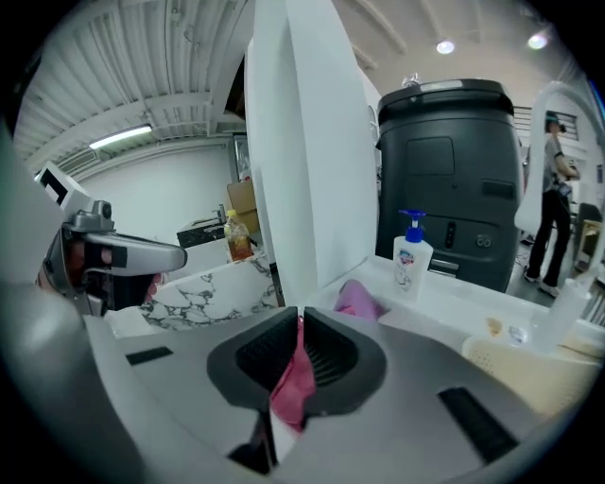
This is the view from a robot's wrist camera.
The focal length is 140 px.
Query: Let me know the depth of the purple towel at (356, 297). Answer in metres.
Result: About 0.222 metres
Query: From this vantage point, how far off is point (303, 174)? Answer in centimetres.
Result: About 23.1 centimetres
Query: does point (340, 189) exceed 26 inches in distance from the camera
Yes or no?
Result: No
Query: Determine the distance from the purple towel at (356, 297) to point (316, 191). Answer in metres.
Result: About 0.193 metres
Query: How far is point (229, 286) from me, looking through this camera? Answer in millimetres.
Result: About 417 millimetres
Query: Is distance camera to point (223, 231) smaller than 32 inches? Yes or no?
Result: No
